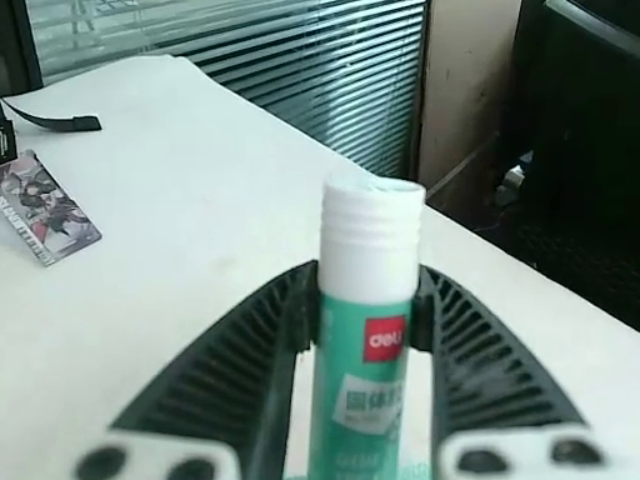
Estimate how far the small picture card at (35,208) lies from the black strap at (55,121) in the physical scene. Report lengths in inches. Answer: 5.5 inches
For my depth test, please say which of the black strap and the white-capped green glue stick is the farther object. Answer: the black strap
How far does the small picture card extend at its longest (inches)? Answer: 3.5 inches
